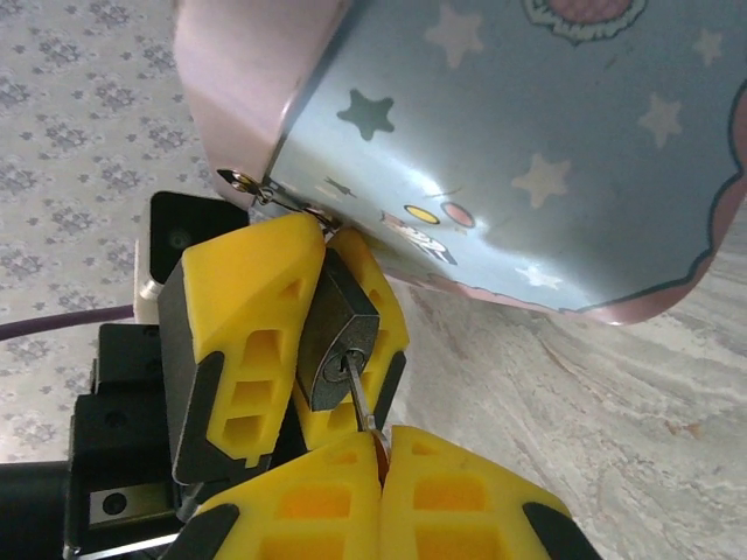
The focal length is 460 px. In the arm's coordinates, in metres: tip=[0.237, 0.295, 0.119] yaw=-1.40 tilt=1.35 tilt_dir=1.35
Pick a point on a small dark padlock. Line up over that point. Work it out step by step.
Small dark padlock: at (332, 329)
Spot straight below the gripper: right of the picture
Error right in the picture ≈ -0.015 m
Error up in the picture ≈ 0.024 m
Picture right, in the arm's axes = (cos(yaw), sin(yaw)) = (cos(-1.40), sin(-1.40)) = (0.170, -0.985)
Picture up, in the arm's axes = (-sin(yaw), cos(yaw)) = (0.985, 0.170)
Move = error right × picture right + error up × picture up = -0.015 × (0.170, -0.985) + 0.024 × (0.985, 0.170) = (0.021, 0.019) m
Goal = tip + move = (0.237, 0.295) + (0.021, 0.019) = (0.258, 0.314) m
Distance to move = √(0.021² + 0.019²) = 0.028 m
Lined up before the move (within 0.02 m)? 0.028 ≥ 0.02, so no
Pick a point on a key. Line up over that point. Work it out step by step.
Key: at (361, 396)
Spot straight below the gripper: right of the picture
Error right in the picture ≈ -0.011 m
Error up in the picture ≈ 0.009 m
Picture right, in the arm's axes = (cos(yaw), sin(yaw)) = (cos(-1.40), sin(-1.40)) = (0.170, -0.985)
Picture up, in the arm's axes = (-sin(yaw), cos(yaw)) = (0.985, 0.170)
Move = error right × picture right + error up × picture up = -0.011 × (0.170, -0.985) + 0.009 × (0.985, 0.170) = (0.007, 0.012) m
Goal = tip + move = (0.237, 0.295) + (0.007, 0.012) = (0.244, 0.307) m
Distance to move = √(0.007² + 0.012²) = 0.014 m
Lined up before the move (within 0.02 m)? 0.014 < 0.02, so yes
